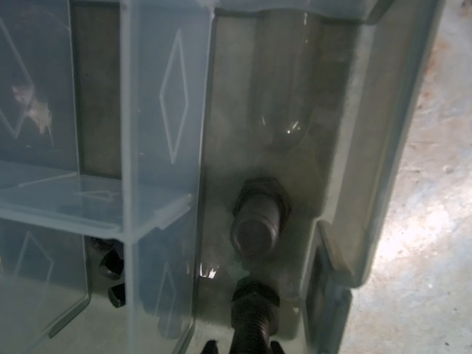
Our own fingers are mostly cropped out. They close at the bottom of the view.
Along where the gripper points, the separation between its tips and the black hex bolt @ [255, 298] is 2.4 cm.
